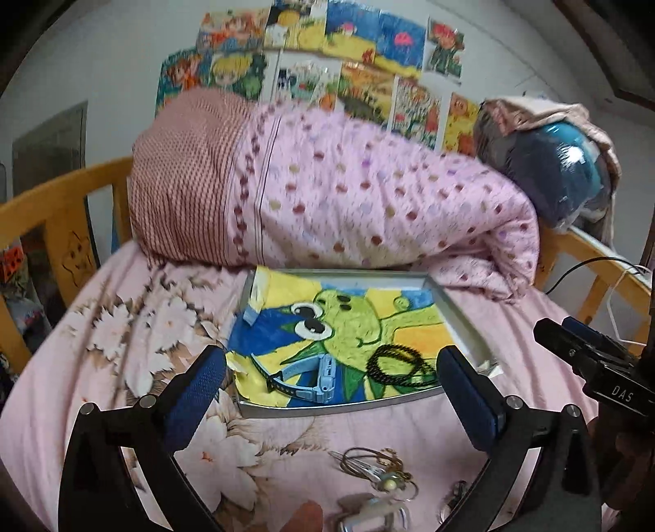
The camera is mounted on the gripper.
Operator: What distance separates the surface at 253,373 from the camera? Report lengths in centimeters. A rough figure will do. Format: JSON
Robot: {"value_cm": 26}
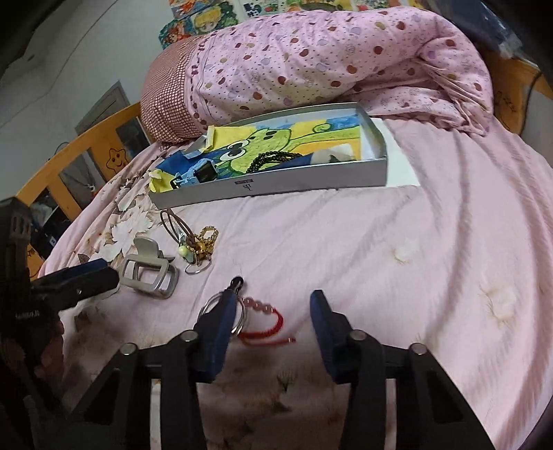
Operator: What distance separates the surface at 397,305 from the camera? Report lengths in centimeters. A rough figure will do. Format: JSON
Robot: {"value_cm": 12}
